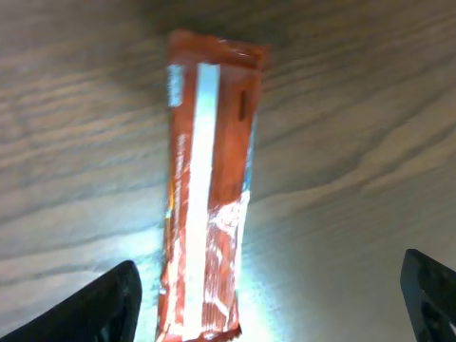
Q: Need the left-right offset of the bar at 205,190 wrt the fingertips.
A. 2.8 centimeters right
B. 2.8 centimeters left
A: B
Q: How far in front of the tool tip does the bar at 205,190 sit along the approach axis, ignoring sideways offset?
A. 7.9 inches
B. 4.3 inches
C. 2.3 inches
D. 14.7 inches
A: C
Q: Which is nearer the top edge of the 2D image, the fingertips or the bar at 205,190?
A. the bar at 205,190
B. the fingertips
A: A
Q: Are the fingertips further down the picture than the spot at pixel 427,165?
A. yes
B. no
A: A
